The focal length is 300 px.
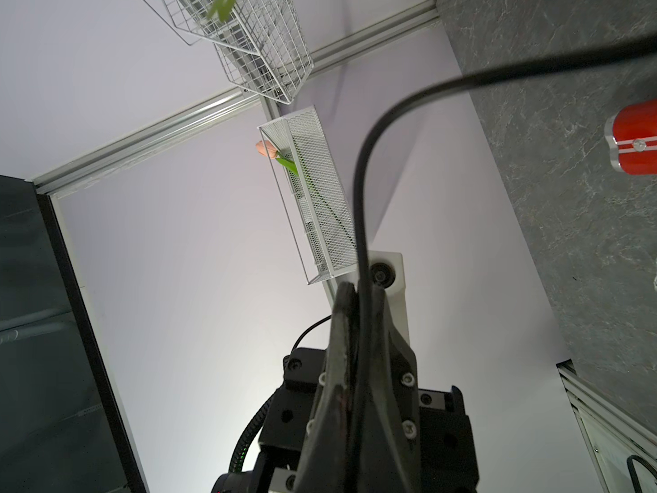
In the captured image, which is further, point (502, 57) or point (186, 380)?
point (186, 380)

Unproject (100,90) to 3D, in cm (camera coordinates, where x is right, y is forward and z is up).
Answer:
(-39.6, 53.8, 25.4)

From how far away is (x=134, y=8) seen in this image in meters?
0.417

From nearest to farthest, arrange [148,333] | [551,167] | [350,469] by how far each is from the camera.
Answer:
[350,469] < [551,167] < [148,333]

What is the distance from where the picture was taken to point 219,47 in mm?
503

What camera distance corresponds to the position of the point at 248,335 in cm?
69.1

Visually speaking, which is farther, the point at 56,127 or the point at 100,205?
the point at 100,205

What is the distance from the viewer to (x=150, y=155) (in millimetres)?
708

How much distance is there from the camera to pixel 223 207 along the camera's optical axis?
0.690 meters

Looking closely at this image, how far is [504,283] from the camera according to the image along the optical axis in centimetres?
59.9

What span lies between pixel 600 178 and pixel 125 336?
3.025ft

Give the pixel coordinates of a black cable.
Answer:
(358, 214)

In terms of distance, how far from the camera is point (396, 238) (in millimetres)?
634

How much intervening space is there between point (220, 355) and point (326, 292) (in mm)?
282

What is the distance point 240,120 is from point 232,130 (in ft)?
0.092

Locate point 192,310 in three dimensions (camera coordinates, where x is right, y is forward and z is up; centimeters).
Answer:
(-30.7, 71.1, -13.4)

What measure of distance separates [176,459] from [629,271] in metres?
0.904

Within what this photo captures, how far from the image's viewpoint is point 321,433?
0.079 metres
